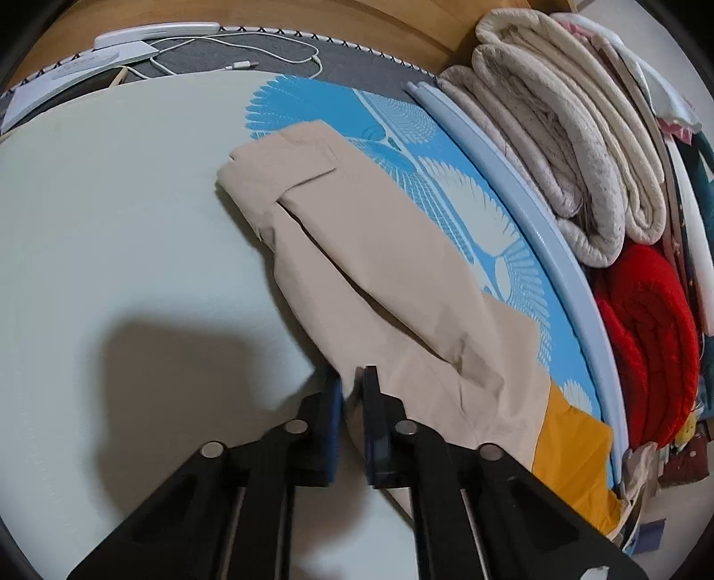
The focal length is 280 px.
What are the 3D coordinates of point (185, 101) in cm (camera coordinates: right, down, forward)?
(-14.1, -16.7, 14.9)

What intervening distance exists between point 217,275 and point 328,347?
6.3 centimetres

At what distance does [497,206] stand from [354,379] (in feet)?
1.06

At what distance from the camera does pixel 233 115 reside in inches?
6.47

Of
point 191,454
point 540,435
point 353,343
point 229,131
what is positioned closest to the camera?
point 191,454

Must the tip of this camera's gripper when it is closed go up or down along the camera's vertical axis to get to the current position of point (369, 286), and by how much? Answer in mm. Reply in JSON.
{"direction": "up", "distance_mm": 44}

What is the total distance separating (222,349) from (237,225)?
0.07 metres

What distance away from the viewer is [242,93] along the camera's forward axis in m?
0.18

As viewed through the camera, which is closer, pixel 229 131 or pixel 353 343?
pixel 353 343

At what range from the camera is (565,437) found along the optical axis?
193 millimetres

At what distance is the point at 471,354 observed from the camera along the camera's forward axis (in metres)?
0.15

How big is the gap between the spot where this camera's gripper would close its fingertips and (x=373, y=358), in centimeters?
1.2

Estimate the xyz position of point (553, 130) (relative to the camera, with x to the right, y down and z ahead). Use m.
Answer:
(0.366, -0.319, 0.333)

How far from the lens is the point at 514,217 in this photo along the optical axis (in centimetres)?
33.7

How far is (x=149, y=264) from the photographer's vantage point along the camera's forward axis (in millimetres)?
104

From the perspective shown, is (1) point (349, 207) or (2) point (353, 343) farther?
(1) point (349, 207)

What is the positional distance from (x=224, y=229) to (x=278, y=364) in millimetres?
75

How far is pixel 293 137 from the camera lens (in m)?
0.16

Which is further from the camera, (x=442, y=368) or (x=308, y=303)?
(x=442, y=368)

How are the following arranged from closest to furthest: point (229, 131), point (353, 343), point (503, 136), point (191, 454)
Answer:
point (191, 454)
point (353, 343)
point (229, 131)
point (503, 136)

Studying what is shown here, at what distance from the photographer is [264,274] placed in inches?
5.23

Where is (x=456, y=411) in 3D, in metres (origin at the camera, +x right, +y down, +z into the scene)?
(0.057, 0.061, 0.138)

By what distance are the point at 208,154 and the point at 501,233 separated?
0.31 m

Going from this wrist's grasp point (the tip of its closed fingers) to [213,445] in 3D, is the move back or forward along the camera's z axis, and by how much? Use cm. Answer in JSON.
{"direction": "back", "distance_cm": 6.6}

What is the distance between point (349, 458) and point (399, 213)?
14.9 cm

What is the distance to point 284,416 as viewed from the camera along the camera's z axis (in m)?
0.11

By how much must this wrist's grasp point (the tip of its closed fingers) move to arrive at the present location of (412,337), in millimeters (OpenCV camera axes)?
(32, -16, 18)
